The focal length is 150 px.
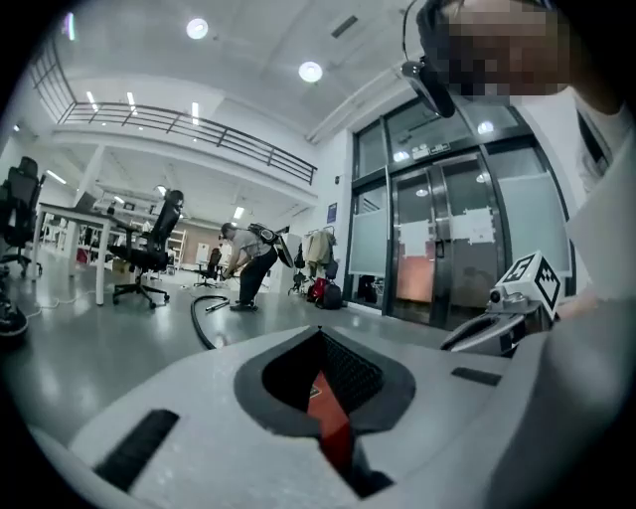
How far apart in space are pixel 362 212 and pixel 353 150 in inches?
72.70

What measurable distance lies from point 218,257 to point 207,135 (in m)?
3.073

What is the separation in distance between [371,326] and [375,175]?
2.791 meters

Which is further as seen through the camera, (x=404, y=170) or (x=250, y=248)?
(x=404, y=170)

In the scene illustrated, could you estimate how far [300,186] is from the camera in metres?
3.569

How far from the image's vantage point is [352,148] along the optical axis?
3424 millimetres

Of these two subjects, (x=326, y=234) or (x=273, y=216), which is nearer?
(x=326, y=234)

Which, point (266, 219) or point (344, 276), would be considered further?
point (266, 219)

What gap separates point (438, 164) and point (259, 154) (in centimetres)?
373.2

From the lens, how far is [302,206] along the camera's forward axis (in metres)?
4.127

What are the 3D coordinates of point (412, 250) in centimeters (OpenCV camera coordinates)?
(146.8, -5.5, 209.6)

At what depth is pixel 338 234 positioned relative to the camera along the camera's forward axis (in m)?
3.050

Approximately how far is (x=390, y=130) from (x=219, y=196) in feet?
15.874

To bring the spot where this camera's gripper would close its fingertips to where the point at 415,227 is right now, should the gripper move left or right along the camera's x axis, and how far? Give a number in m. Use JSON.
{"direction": "right", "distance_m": 1.524}

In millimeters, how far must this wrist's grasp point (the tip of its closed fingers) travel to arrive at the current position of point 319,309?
2388

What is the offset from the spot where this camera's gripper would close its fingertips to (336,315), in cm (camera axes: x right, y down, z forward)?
(25.8, 85.3, 196.9)

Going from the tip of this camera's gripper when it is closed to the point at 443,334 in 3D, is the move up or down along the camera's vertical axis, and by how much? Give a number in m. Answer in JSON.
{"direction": "down", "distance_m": 0.902}

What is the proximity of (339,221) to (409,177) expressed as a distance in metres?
1.593

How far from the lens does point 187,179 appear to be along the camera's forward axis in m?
2.762

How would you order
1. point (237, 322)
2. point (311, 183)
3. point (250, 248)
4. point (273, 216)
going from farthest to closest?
point (273, 216)
point (311, 183)
point (250, 248)
point (237, 322)

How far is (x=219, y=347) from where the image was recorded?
2.548 feet

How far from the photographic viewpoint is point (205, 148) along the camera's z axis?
2213mm

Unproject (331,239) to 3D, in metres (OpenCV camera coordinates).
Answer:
(0.258, -0.282, 2.890)

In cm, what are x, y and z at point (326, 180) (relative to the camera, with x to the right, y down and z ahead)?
(21.8, -192.6, 370.1)

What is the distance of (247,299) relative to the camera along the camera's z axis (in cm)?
174.9

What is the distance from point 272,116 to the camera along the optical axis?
336.7cm

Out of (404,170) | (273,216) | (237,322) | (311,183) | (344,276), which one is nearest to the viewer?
(237,322)
